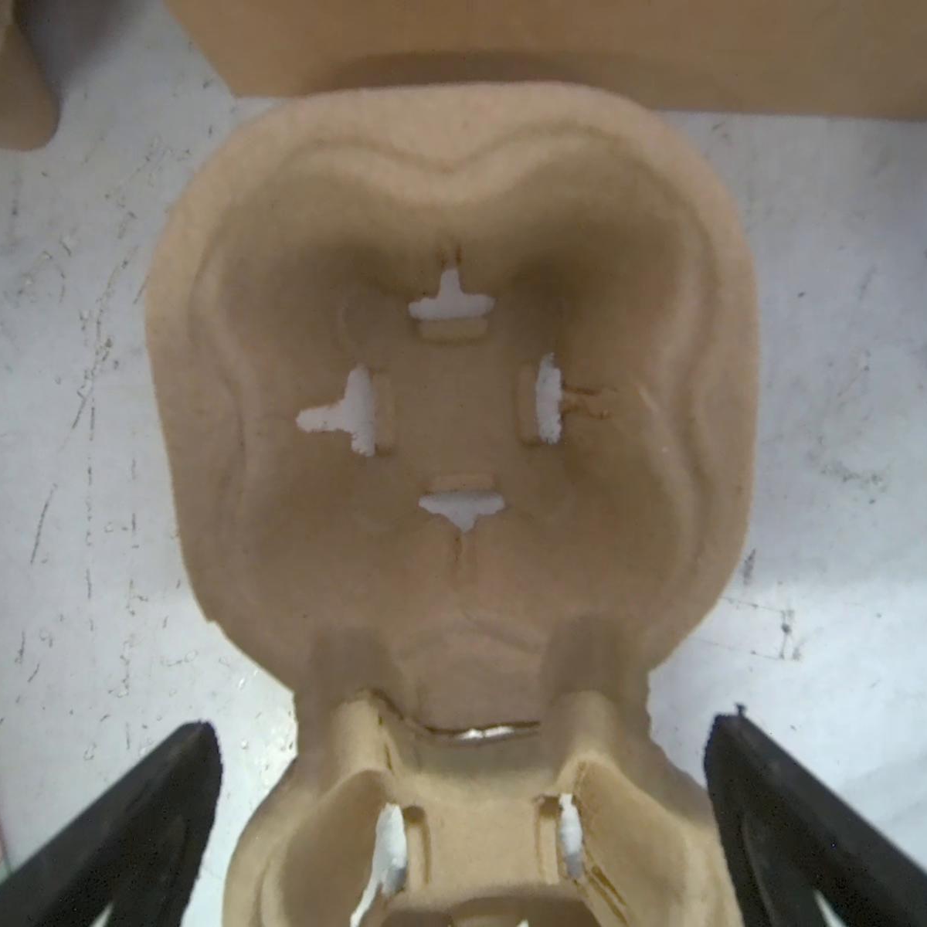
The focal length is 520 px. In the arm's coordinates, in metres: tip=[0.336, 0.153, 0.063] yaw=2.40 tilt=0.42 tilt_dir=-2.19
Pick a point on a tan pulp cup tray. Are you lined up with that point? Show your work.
Tan pulp cup tray: at (453, 326)
Where the gripper would land: (452, 735)
Gap right in the picture: about -0.002 m
Gap up in the picture: about 0.077 m
Picture right, in the arm's axes = (cos(yaw), sin(yaw)) = (cos(2.40), sin(2.40)) = (-0.737, 0.675)
Picture up, in the arm's axes = (-sin(yaw), cos(yaw)) = (-0.675, -0.737)
Move = gap right * picture right + gap up * picture up = -0.002 * (-0.737, 0.675) + 0.077 * (-0.675, -0.737) = (-0.051, -0.058) m
New position = tip + move = (0.336, 0.153) + (-0.051, -0.058) = (0.285, 0.095) m
Distance to move = sqrt((-0.051)^2 + (-0.058)^2) = 0.077 m
Lined up (within 0.02 m)? 0.077 >= 0.02, so no
